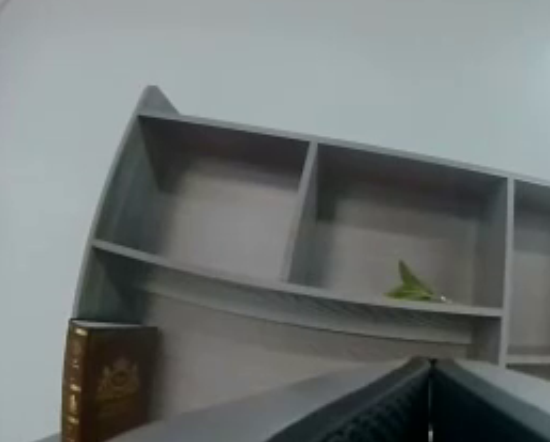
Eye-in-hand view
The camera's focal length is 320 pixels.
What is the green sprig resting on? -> A grey shelf
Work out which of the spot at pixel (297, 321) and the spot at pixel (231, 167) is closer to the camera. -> the spot at pixel (297, 321)
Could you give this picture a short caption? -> A grey shelving unit holds a brown book and a small sprig of green leaves.
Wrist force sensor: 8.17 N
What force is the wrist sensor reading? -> 8.17 N
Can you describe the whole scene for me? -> A grey shelving unit with several compartments stands against a pale wall, appearing tilted in the view. A brown book with gold decoration stands at the lower left, and a small green sprig lies in one of the upper compartments. Dark gripper fingers show at the bottom edge.
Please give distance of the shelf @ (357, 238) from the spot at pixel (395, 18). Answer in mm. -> about 548 mm
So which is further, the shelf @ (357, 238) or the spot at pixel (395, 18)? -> the spot at pixel (395, 18)
